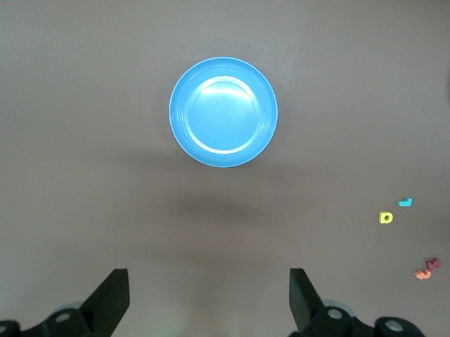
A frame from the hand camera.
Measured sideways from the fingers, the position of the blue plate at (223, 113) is 0.4 cm to the right.
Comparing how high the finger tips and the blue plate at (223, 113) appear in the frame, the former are lower.
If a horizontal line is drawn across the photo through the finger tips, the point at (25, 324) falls below it.
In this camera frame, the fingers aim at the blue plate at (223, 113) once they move up.
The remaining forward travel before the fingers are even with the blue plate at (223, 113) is 36.3 cm.
